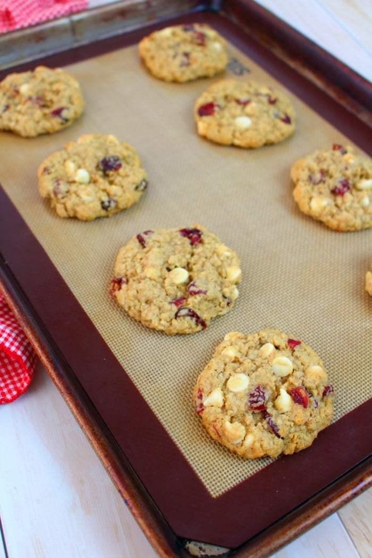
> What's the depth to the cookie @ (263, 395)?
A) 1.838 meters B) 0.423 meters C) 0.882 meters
B
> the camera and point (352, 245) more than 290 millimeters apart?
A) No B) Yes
B
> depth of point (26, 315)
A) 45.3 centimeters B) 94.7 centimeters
A
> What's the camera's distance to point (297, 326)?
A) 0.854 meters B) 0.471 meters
B
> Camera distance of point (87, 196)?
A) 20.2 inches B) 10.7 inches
A
